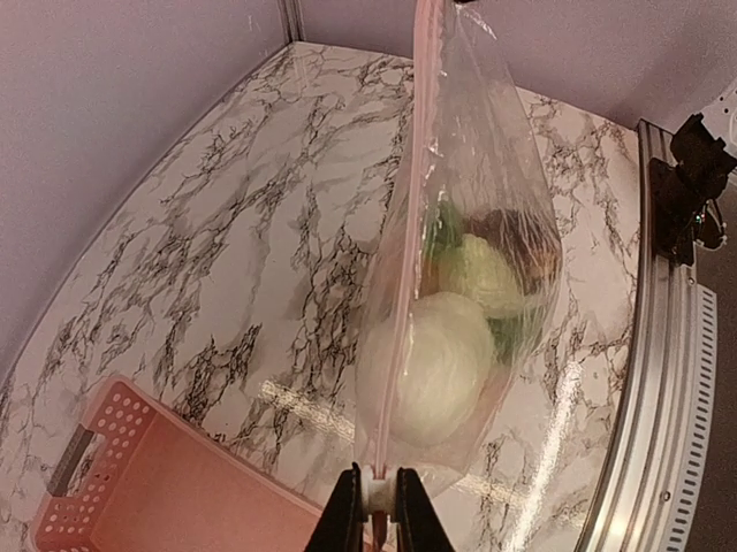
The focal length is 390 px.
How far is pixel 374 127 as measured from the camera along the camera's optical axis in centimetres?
54.2

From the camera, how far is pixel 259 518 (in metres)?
0.30

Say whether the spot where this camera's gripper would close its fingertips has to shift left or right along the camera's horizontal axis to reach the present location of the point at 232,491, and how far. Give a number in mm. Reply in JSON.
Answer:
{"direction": "left", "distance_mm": 136}

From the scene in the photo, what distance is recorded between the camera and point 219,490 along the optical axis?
313 mm

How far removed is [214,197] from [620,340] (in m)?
0.54

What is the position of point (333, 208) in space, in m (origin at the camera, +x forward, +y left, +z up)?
(0.468, 0.052, 0.092)

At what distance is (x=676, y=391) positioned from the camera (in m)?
0.33

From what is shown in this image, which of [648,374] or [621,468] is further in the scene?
[648,374]

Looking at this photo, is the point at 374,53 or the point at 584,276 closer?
the point at 584,276

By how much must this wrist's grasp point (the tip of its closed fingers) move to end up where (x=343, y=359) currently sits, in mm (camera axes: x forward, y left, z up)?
(284, 32, -21)

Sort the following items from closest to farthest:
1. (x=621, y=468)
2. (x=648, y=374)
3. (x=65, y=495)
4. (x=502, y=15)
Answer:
(x=65, y=495) → (x=621, y=468) → (x=648, y=374) → (x=502, y=15)

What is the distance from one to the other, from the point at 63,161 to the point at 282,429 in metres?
0.46

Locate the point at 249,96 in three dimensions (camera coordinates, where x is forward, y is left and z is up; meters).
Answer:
(0.606, 0.222, 0.330)

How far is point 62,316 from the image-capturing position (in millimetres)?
412

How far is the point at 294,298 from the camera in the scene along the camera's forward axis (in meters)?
0.41

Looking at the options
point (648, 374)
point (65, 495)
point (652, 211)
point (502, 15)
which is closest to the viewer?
point (65, 495)

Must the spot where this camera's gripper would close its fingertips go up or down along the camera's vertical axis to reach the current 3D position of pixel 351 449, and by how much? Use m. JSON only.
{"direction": "down", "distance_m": 0.098}

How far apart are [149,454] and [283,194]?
1.146 ft

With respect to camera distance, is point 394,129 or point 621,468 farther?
point 394,129

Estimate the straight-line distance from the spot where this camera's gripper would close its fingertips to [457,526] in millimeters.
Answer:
270

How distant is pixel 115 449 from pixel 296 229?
1.049 ft

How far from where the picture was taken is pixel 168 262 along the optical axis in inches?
17.39

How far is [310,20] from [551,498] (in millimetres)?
895

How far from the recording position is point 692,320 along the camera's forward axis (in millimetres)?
372

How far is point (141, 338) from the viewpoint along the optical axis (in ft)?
1.29

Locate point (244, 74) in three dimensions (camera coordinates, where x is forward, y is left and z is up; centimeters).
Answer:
(65.6, 25.6, 41.0)

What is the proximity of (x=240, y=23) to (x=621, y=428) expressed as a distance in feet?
2.78
